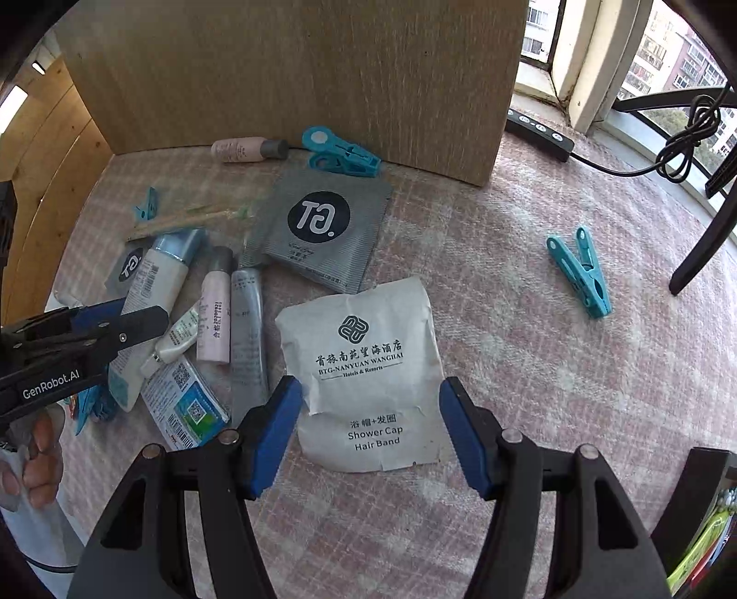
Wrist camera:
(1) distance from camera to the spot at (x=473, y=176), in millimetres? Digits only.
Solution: 150
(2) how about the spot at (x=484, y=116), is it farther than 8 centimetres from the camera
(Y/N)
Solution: Y.
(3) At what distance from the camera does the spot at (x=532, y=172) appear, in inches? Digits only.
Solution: 6.0
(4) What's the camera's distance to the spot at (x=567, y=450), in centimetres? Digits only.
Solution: 11.2
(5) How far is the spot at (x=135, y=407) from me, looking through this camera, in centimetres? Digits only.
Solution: 15.8
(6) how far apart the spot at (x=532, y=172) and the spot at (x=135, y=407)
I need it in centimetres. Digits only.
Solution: 34.3
